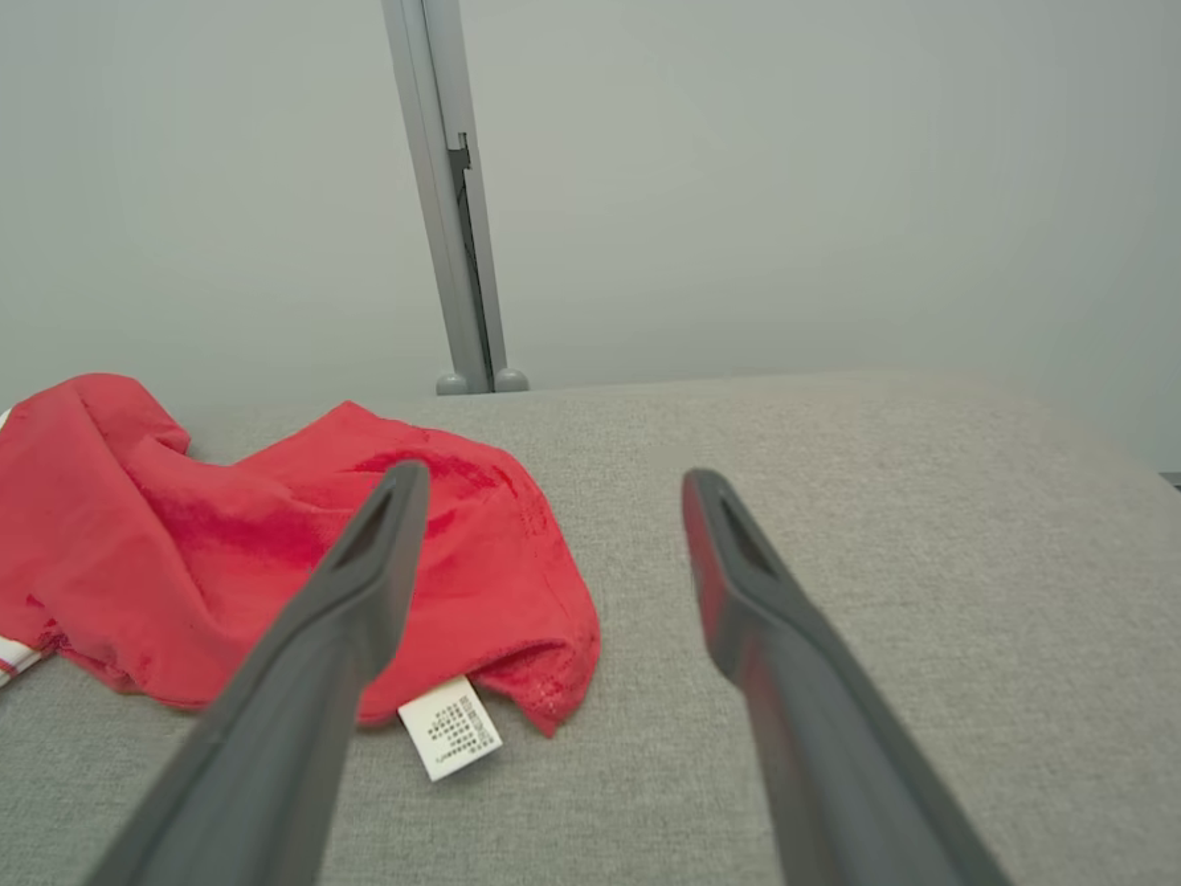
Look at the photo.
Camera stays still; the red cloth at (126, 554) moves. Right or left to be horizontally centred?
right
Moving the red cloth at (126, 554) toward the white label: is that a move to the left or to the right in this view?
right
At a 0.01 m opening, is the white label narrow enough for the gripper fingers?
nope
